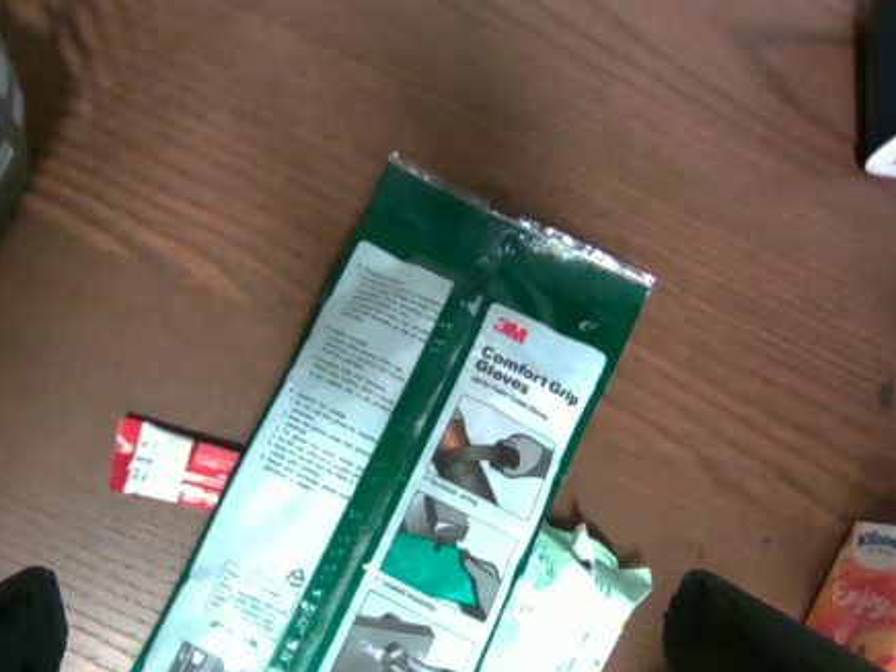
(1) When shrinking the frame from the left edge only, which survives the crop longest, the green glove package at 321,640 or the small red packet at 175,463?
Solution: the green glove package
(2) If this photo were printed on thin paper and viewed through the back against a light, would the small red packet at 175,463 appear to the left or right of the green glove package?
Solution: right
